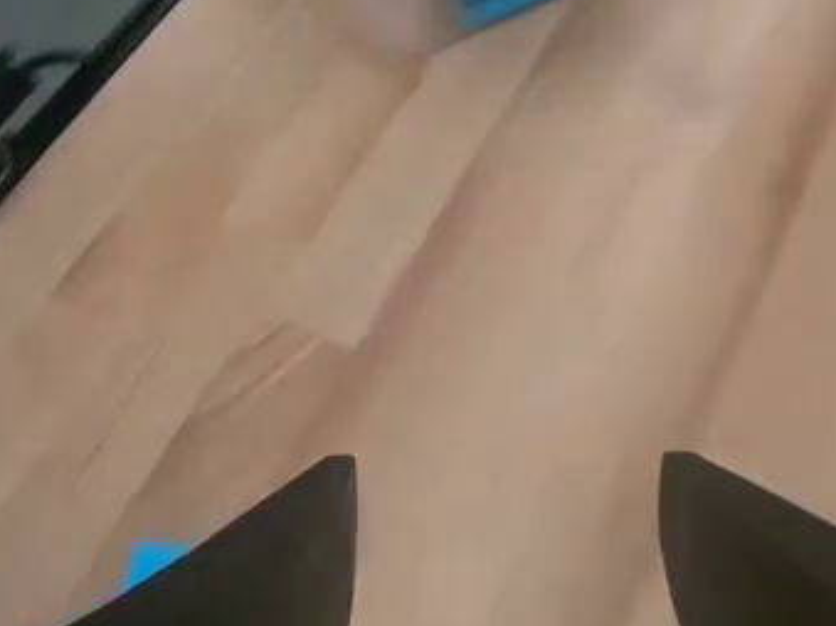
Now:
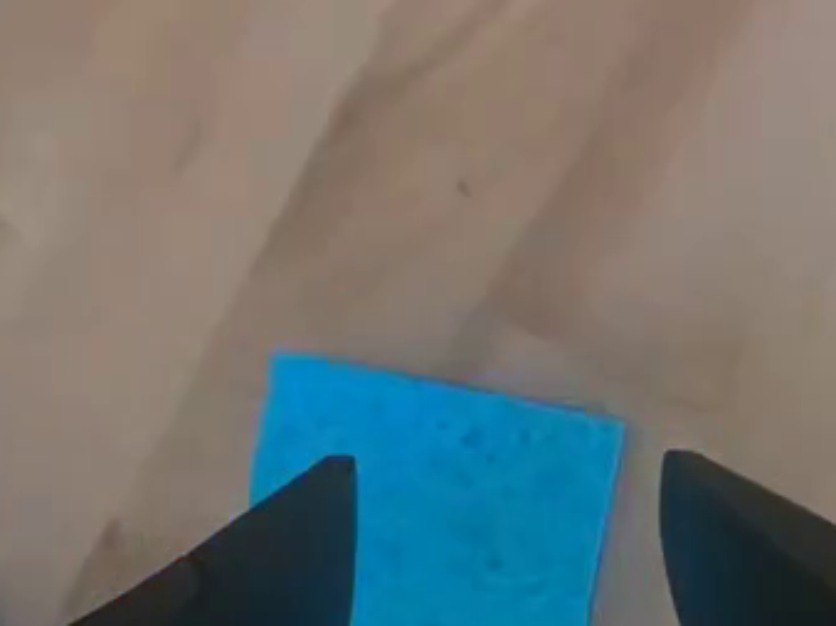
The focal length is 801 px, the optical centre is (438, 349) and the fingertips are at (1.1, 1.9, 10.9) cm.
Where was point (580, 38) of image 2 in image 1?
[300, 394]
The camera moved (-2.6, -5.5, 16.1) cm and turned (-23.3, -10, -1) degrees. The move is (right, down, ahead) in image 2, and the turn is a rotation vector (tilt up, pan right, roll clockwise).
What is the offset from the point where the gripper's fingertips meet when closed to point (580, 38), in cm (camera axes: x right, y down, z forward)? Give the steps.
In image 1: (300, 394)
Lens distortion: small
Without the rotation = (300, 394) rotated by (23.3, 10, 1) degrees = (441, 56)
Shift in x = 441 - 580 = -139 px
Pixels from centre = 441 - 438 = 3 px
Depth = (focal length * move right - pixels from centre * move ahead) / shift = (801 * (-2.6) - 3 * 16.1) / (-139) = (-2082.6 - 48.3) / (-139) = -2130.9 / (-139) = 15.3 cm
Right of the camera = (x - centre x) * depth / focal length = (580 - 438) * 15.3 / 801 = 2.7 cm
Down from the camera = (y - centre y) * depth / focal length = (38 - 349) * 15.3 / 801 = -5.9 cm
From the fingertips = (right, down, depth) - fingertips = (2.7, -5.9, 15.3) - (1.1, 1.9, 10.9) = (1.6, -7.8, 4.4) cm
Would closing now pinch that exact spot? no
